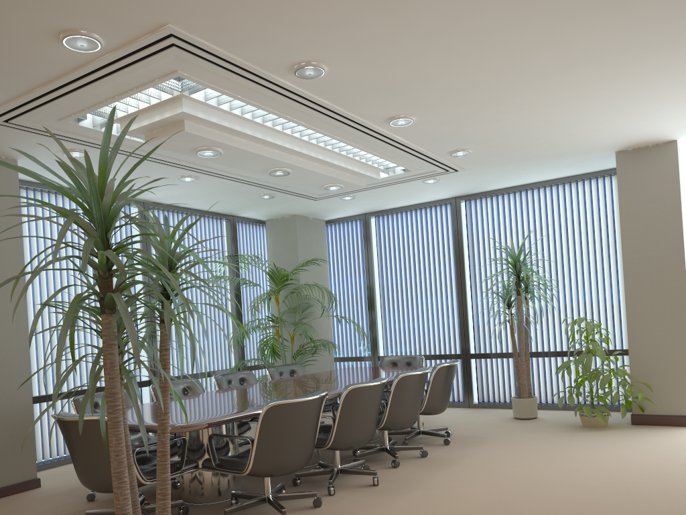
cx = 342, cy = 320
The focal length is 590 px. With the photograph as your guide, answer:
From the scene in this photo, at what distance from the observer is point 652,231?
641cm

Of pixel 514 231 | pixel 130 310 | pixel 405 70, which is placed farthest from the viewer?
pixel 514 231

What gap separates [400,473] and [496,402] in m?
3.68

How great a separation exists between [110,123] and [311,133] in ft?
12.2

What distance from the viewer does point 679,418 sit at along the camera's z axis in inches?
248

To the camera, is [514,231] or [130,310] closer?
[130,310]

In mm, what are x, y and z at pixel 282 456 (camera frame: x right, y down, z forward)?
(-409, 915, 3981)

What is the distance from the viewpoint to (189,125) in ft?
14.8

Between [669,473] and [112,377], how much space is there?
437 centimetres

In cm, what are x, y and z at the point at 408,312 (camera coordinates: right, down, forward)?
(101, -12, 915)

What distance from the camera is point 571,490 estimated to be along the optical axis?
171 inches

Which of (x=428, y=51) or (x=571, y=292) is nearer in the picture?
(x=428, y=51)

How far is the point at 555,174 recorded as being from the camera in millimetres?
7466

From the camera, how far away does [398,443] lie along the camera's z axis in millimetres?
6374

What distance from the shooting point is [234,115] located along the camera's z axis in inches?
186

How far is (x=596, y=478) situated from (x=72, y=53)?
469cm

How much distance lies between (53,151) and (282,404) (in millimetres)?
3349

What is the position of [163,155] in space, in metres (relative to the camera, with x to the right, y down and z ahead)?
(-1.71, -1.57, 5.63)

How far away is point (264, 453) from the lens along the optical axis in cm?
393

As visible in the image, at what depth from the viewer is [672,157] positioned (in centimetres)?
628

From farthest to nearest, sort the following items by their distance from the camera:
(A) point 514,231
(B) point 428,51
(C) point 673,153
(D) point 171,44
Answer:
(A) point 514,231
(C) point 673,153
(B) point 428,51
(D) point 171,44

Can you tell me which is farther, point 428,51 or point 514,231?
point 514,231

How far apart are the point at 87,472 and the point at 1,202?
289cm
